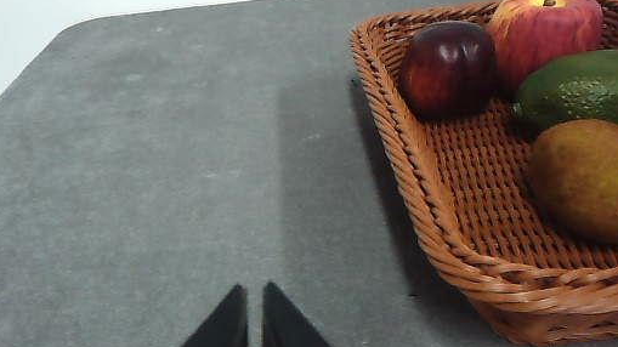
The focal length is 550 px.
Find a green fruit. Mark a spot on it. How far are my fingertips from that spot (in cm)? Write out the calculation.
Where the fingertips would meet: at (260, 300), depth ≈ 12.3 cm
Green fruit: at (582, 161), depth ≈ 25.9 cm
Forward = object depth − fingertip depth = 25.9 − 12.3 = 13.6 cm
Right of the fingertips ≈ 15.1 cm
Down from the fingertips ≈ -3.3 cm
Total distance = √(forward² + right² + down²) = √(13.6² + 15.1² + (-3.3)²) = 20.6 cm
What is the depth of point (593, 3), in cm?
34.8
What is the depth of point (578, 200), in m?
0.256
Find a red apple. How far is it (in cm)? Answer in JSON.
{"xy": [539, 24], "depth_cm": 34.6}
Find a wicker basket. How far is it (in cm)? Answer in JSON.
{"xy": [544, 285], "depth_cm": 19.6}
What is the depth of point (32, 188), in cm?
39.2
